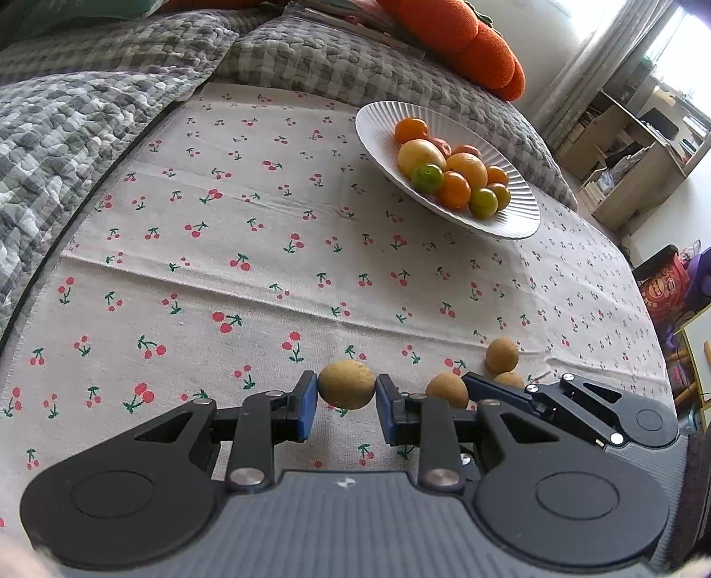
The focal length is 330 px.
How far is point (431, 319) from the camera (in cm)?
23.1
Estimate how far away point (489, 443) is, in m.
0.076
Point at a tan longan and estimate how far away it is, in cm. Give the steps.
Location: (347, 383)
Endpoints: (342, 409), (350, 359)
Size in pixels = sqrt((350 - 342)**2 + (409 - 359)**2) = 51 px
Physical size ~ 2.3 cm
Depth = focal length * physical size / size in pixels = 330 * 2.3 / 51 = 14.9 cm
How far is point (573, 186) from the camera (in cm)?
173.6
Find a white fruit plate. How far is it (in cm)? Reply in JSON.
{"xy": [382, 134], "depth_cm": 30.0}
